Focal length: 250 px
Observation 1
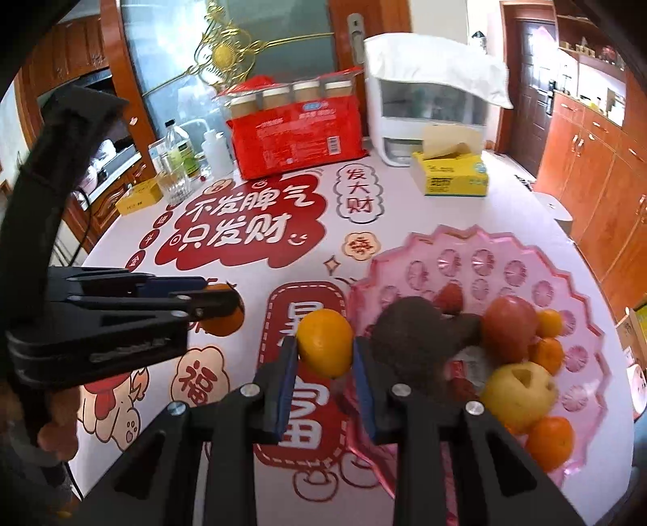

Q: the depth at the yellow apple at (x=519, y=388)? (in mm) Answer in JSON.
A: {"answer_mm": 128}
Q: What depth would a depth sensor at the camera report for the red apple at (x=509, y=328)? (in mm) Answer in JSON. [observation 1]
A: {"answer_mm": 167}
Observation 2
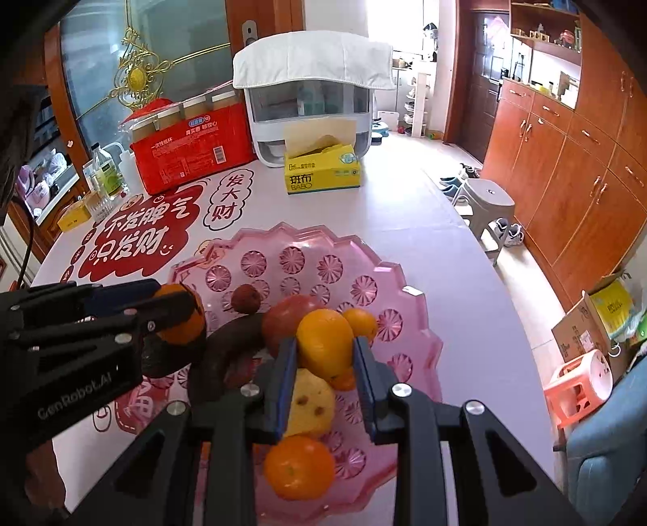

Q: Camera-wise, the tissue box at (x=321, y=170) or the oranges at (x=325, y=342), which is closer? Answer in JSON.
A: {"answer": "oranges"}
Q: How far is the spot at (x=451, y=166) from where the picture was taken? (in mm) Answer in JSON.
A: {"answer_mm": 2032}
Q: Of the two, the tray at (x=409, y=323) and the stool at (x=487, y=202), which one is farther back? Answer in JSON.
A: {"answer": "stool"}
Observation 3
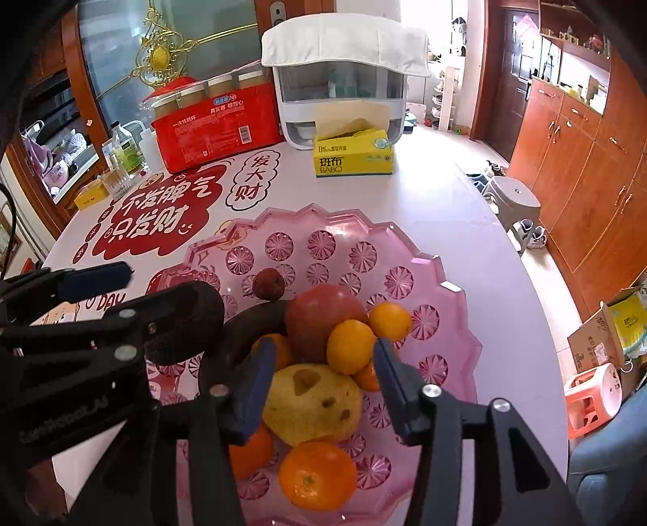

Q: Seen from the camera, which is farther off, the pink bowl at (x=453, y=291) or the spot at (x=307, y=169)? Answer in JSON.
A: {"answer": "spot at (x=307, y=169)"}
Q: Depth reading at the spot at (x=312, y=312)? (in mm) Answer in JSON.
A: {"answer_mm": 184}
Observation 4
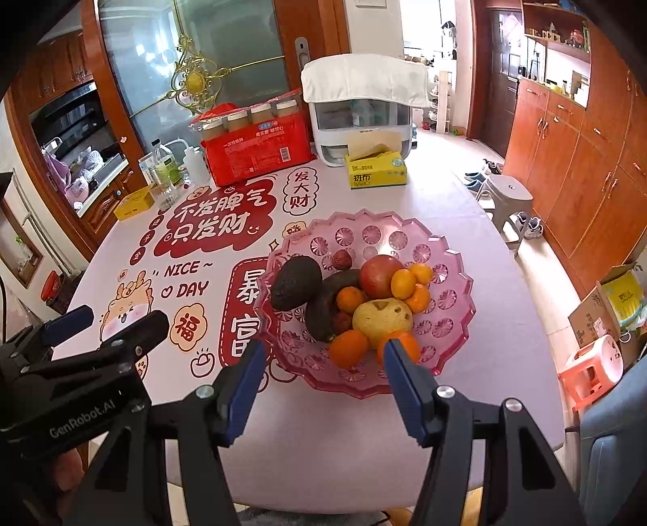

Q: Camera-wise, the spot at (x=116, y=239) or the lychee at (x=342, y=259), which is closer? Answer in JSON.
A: {"answer": "lychee at (x=342, y=259)"}
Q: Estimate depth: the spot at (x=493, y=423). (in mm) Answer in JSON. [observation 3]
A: {"answer_mm": 56}
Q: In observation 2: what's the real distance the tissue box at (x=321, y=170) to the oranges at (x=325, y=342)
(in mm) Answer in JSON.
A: {"answer_mm": 349}
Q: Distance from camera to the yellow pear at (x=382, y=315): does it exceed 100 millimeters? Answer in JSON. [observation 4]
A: {"answer": true}
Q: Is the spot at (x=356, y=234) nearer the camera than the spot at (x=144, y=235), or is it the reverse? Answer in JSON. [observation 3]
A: {"answer": "spot at (x=356, y=234)"}
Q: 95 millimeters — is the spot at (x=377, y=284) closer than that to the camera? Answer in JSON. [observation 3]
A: {"answer": false}
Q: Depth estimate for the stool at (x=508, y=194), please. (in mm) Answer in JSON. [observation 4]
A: {"answer_mm": 986}
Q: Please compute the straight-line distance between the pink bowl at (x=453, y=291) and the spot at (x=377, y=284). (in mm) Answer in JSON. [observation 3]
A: {"answer_mm": 72}
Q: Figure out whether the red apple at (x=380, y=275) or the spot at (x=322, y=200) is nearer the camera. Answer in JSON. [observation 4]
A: {"answer": "red apple at (x=380, y=275)"}
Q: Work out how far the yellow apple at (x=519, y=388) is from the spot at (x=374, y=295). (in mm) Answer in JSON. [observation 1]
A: {"answer_mm": 147}
